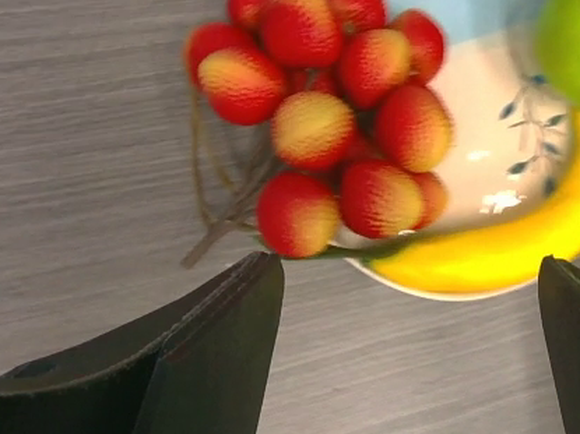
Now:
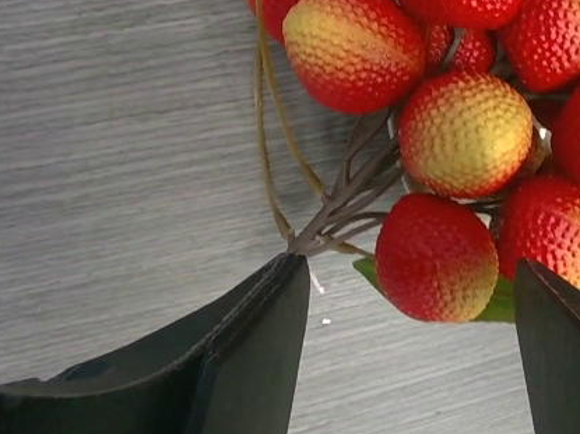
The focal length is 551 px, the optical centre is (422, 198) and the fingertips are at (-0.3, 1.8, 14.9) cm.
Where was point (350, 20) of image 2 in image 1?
[235, 61]
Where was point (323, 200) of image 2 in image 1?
[232, 195]
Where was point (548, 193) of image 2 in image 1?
[368, 164]
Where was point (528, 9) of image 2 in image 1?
[347, 55]
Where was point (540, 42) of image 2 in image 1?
[355, 73]
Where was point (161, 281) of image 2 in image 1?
[116, 268]
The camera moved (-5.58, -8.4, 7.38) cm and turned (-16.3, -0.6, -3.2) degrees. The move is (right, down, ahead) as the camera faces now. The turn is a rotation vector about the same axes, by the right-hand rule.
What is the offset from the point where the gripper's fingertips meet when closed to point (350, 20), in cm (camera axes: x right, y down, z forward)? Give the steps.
Same point in image 1: (235, 61)
Lens distortion: small
With the camera's turn undone = (235, 61) rotated by (16.3, 0.6, 3.2) degrees = (232, -135)
Parallax in y = -135 - 20 = -155 px
Pixels from centre = -135 - 198 = -333 px
Depth = (focal length · move down - pixels from centre · move ahead) / parallax = (551 · (-8.4) - (-333) · 7.38) / (-155) = (-4628.4 - (-2457.54)) / (-155) = -2170.86 / (-155) = 14.0 cm
Right of the camera = (x - centre x) · depth / focal length = (350 - 422) · 14.0 / 551 = -1.8 cm
Down from the camera = (y - centre y) · depth / focal length = (20 - 198) · 14.0 / 551 = -4.5 cm
Offset = (right, down, depth) - fingertips = (-1.8, -4.5, 14.0) - (-0.3, 1.8, 14.9) = (-1.5, -6.3, -0.9) cm
Between the fingers? no
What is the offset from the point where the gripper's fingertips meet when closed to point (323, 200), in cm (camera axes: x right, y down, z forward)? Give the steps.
Same point in image 1: (232, 195)
Lens distortion: small
With the camera's turn undone = (232, 195) rotated by (16.3, 0.6, 3.2) degrees = (235, 23)
Parallax in y = 23 - 200 = -177 px
Pixels from centre = 23 - 198 = -175 px
Depth = (focal length · move down - pixels from centre · move ahead) / parallax = (551 · (-8.4) - (-175) · 7.38) / (-177) = (-4628.4 - (-1291.5)) / (-177) = -3336.9 / (-177) = 18.9 cm
Right of the camera = (x - centre x) · depth / focal length = (323 - 422) · 18.9 / 551 = -3.4 cm
Down from the camera = (y - centre y) · depth / focal length = (200 - 198) · 18.9 / 551 = 0.1 cm
Offset = (right, down, depth) - fingertips = (-3.4, 0.1, 18.9) - (-0.3, 1.8, 14.9) = (-3.1, -1.7, 4.0) cm
Between the fingers? no
